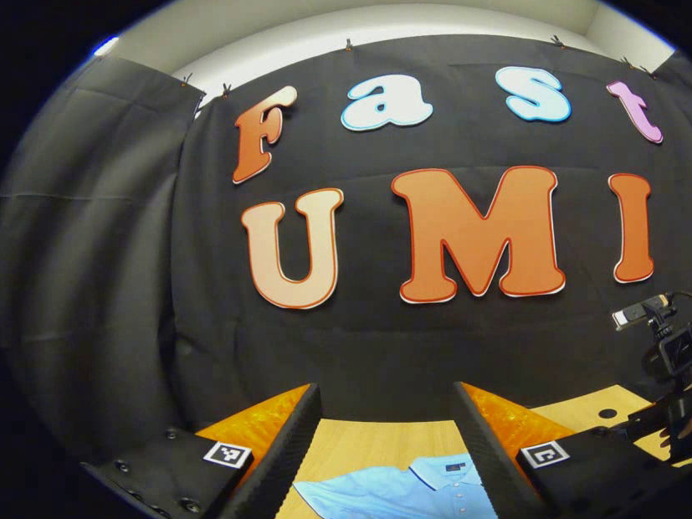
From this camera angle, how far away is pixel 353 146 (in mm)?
608

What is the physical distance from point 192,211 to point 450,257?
2.604ft

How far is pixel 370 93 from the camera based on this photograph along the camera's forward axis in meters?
0.605

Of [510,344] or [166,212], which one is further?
[166,212]

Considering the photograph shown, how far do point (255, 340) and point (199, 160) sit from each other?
72.9 centimetres

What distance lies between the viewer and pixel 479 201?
0.506 metres

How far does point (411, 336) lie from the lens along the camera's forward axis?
56.2 cm

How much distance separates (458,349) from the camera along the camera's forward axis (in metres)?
0.531

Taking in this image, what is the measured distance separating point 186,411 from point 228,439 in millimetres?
910

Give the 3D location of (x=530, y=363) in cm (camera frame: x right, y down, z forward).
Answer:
(43.3, 28.2, 48.0)

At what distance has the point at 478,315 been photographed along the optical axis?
513 mm

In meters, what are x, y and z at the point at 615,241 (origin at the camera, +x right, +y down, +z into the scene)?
(0.621, -0.062, 0.385)

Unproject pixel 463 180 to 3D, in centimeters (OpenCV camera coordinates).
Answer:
(24.9, -19.9, 51.7)

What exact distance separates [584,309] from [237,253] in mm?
912

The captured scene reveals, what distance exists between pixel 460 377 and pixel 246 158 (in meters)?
0.907

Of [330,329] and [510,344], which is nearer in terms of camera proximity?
[510,344]

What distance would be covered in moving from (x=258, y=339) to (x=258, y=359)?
0.073m

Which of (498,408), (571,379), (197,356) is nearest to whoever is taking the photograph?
(498,408)

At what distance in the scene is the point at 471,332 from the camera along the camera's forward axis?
52.0 centimetres

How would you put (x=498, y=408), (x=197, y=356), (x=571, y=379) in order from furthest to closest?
(x=197, y=356) → (x=571, y=379) → (x=498, y=408)

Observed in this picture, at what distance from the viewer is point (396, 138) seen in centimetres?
57.3

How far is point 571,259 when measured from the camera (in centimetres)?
42.6
